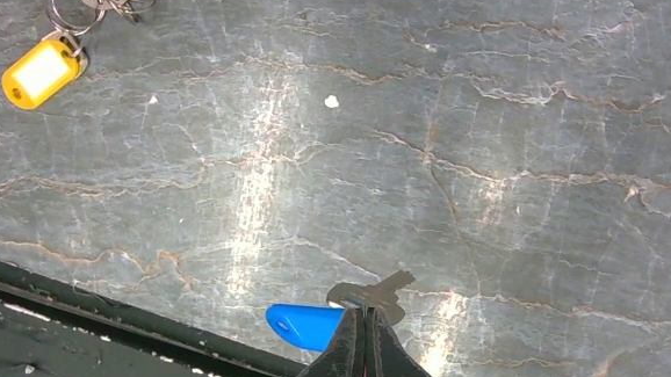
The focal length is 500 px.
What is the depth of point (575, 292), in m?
0.27
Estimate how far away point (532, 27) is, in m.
0.23
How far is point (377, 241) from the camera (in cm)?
27.4
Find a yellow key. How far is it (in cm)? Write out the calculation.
Location: (47, 67)
Endpoints: (26, 53), (57, 90)
Apparent span = sqrt((57 - 26)**2 + (90 - 53)**2) = 48 px
Physical span ~ 2.4 cm
Distance from the camera = focal length * physical span / apparent span = 500 * 2.4 / 48 = 25.0 cm
